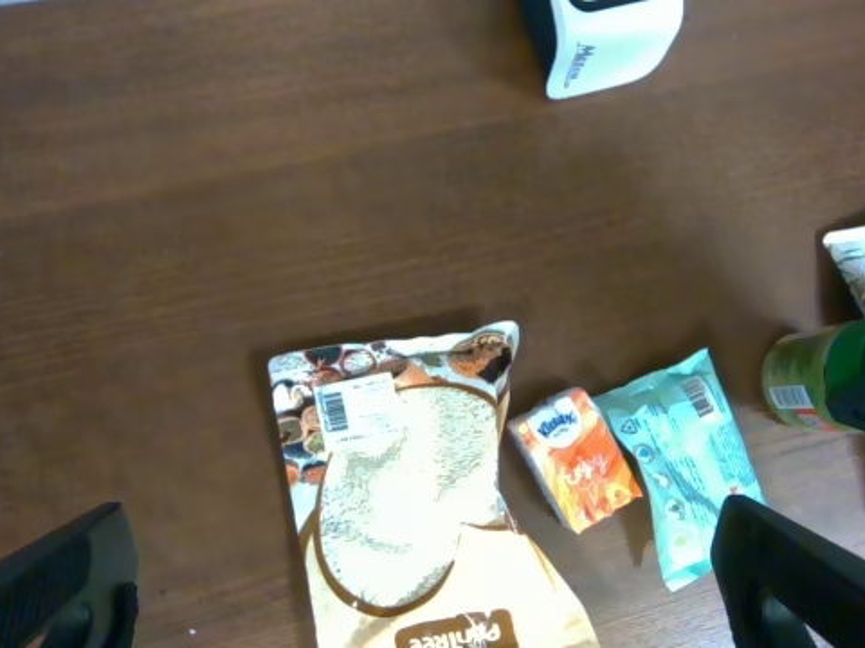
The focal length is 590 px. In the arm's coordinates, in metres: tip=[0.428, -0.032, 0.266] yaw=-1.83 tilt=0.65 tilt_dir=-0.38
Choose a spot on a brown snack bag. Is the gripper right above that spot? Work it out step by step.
Brown snack bag: pixel (399, 486)
Where the gripper would land: (385, 464)
Error right in the image ≈ 0.008 m
Error up in the image ≈ -0.012 m
Image right, in the arm's axes = (cos(yaw), sin(yaw)) = (cos(-1.83), sin(-1.83)) = (-0.256, -0.967)
Image up, in the arm's axes = (-sin(yaw), cos(yaw)) = (0.967, -0.256)
Move = error right × image right + error up × image up = 0.008 × (-0.256, -0.967) + (-0.012) × (0.967, -0.256) = (-0.014, -0.005) m
Goal = tip + move = (0.428, -0.032) + (-0.014, -0.005) = (0.414, -0.037) m
Length of the move = √((-0.014)² + (-0.005)²) = 0.015 m
Lined up (within 0.02 m)? 0.015 < 0.02, so yes
